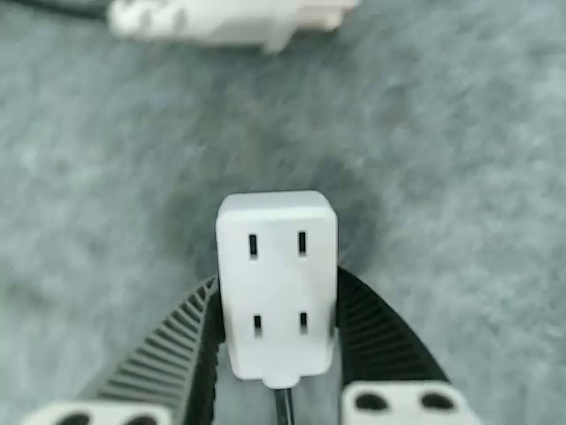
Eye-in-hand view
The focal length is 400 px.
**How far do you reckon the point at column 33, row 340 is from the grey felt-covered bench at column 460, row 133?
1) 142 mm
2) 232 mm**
1

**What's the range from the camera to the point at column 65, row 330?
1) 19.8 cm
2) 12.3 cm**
2

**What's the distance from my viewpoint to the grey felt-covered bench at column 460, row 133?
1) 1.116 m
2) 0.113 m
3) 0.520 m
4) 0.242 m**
2

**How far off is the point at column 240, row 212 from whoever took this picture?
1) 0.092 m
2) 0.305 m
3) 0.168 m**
1

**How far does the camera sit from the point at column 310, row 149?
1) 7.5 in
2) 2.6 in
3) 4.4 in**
3

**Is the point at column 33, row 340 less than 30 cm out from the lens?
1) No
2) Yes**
2

